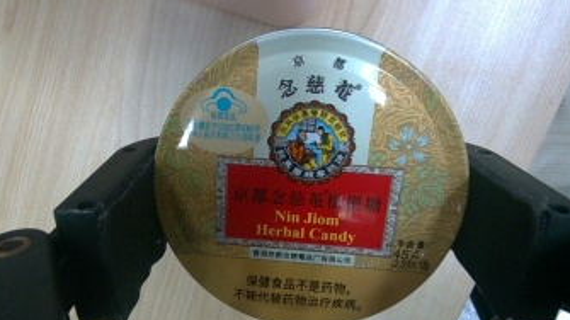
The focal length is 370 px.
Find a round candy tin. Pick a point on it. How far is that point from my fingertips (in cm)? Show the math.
Where the fingertips would meet: at (298, 174), depth ~ 11.4 cm
Round candy tin: at (313, 160), depth ~ 7.9 cm
Forward = object depth - fingertip depth = 7.9 - 11.4 = -3.5 cm
Right of the fingertips ~ 0.0 cm
Down from the fingertips ~ -0.5 cm
Straight-line distance = sqrt(forward**2 + right**2 + down**2) = sqrt((-3.5)**2 + 0.0**2 + (-0.5)**2) = 3.5 cm
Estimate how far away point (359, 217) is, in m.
0.081
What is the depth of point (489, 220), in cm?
7.7
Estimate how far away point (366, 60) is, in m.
0.074
